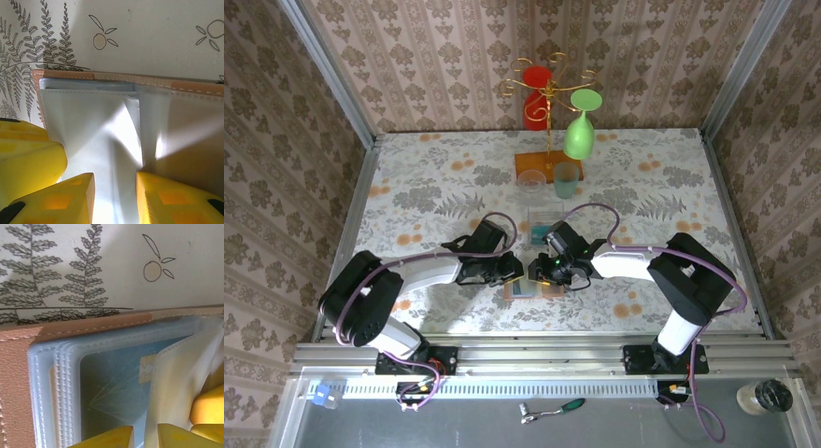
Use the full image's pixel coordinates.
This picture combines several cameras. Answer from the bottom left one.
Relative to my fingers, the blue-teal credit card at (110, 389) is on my left.
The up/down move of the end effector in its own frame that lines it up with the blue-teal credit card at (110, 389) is 0.018 meters up.
